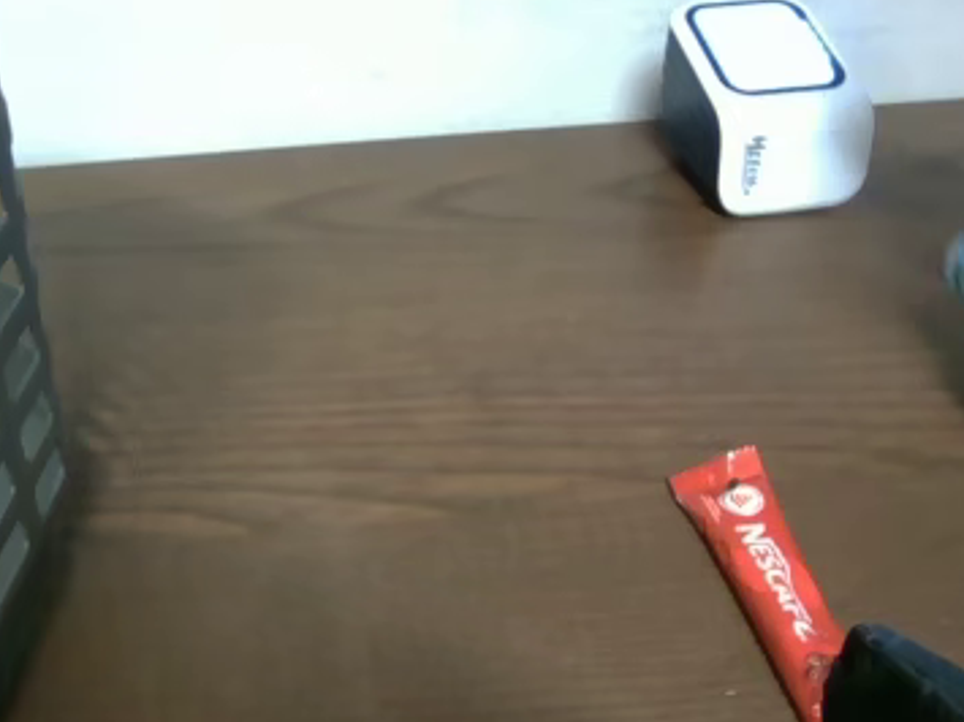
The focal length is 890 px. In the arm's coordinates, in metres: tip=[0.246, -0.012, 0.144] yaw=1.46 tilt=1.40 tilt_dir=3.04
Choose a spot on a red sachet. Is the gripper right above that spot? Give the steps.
Red sachet: at (723, 492)
Where the gripper would land: below the image
Gap right in the image: about 0.110 m
Gap up in the image: about 0.169 m
Image right, in the arm's axes = (cos(yaw), sin(yaw)) = (cos(1.46), sin(1.46)) = (0.111, 0.994)
Image up, in the arm's axes = (-sin(yaw), cos(yaw)) = (-0.994, 0.111)
Move = gap right * image right + gap up * image up = 0.110 * (0.111, 0.994) + 0.169 * (-0.994, 0.111) = (-0.156, 0.128) m
New position = tip + move = (0.246, -0.012) + (-0.156, 0.128) = (0.090, 0.116) m
Distance to move = sqrt((-0.156)^2 + 0.128^2) = 0.202 m
Lined up (within 0.02 m)? 0.202 >= 0.02, so no
